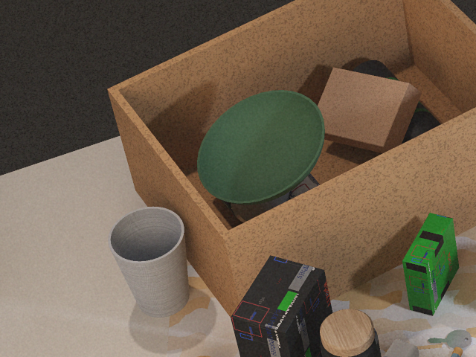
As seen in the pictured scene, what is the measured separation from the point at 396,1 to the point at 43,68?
1541mm

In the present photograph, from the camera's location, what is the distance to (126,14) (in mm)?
4068

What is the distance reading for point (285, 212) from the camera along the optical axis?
7.377ft

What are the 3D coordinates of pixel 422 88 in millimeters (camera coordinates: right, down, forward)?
(230, -112, 2592)

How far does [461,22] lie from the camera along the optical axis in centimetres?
241.9

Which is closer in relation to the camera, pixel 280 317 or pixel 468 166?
pixel 280 317

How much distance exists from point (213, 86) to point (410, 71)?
0.904ft

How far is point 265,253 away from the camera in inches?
89.46

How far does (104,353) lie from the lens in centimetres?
237.0

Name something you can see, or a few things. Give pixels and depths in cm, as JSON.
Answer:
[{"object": "jar", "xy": [349, 335], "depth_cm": 212.7}, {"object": "box", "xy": [431, 264], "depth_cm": 228.6}]

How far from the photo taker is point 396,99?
245.1 centimetres

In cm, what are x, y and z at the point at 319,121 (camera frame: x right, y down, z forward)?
(9.2, -6.4, 234.4)

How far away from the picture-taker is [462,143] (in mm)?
2321

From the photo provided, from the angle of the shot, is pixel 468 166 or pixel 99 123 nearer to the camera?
pixel 468 166

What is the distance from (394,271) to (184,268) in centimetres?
24.3

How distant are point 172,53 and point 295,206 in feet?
5.721

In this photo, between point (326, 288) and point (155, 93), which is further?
point (155, 93)

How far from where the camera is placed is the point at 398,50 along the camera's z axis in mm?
2612
